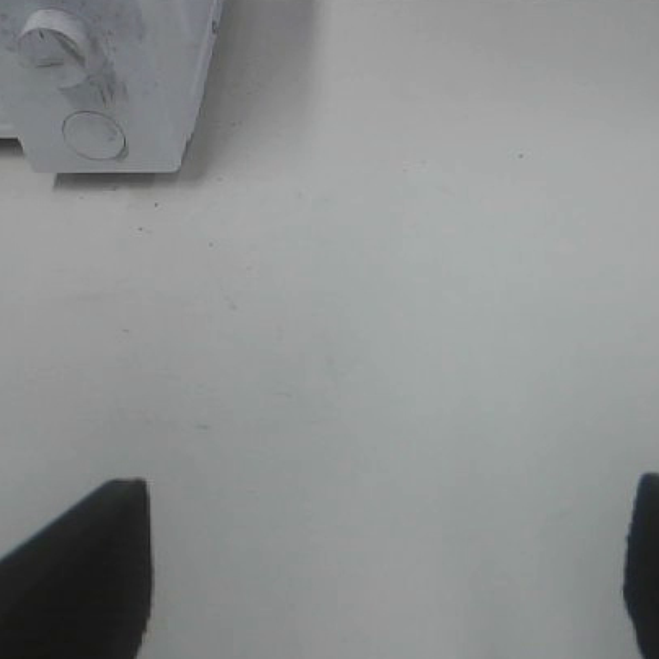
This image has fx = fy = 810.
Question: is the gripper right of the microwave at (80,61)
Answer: yes

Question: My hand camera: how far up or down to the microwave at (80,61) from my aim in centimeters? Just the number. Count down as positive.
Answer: -4.8

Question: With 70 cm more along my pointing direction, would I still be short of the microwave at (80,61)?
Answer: no

